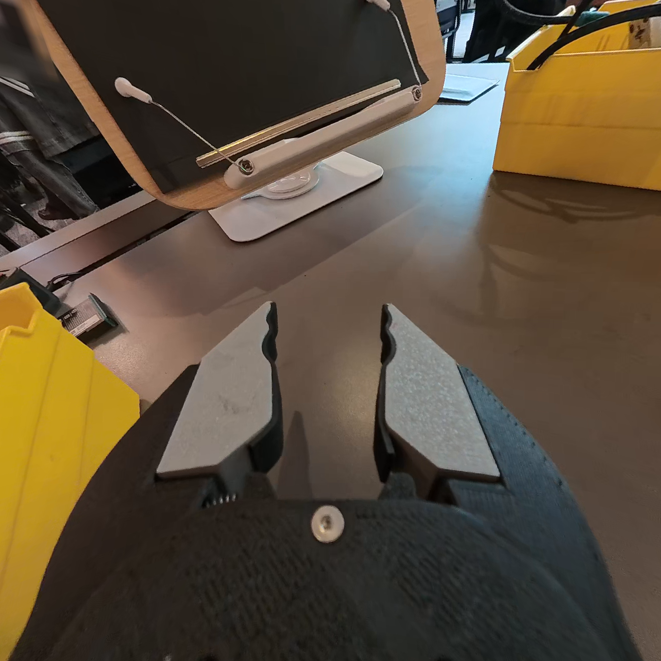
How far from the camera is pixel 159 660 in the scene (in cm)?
3.7

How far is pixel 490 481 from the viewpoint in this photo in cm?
6.1

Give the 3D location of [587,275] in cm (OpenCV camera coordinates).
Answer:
(20.1, -4.3, 21.7)

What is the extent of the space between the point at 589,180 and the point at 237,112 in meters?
0.35

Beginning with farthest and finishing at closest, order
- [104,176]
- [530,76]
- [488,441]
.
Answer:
[104,176]
[530,76]
[488,441]

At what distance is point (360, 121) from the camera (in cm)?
24.9

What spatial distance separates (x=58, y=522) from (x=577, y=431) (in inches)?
9.78

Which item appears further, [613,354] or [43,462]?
[613,354]

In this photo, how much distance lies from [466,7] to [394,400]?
525.1 cm

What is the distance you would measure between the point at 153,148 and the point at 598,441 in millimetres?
342

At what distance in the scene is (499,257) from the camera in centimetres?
24.4

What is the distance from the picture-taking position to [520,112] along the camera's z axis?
27.7 cm

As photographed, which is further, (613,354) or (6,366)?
(613,354)

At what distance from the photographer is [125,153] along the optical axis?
20.3 cm

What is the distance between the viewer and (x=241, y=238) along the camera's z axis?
32.4 centimetres

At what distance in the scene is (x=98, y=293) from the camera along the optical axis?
308 mm

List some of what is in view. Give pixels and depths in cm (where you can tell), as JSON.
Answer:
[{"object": "black braided cables", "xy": [558, 46]}, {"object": "smooth brown counter", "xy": [501, 322], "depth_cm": 20.4}]

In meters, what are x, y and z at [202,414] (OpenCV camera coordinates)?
(-0.035, 0.023, 0.075)
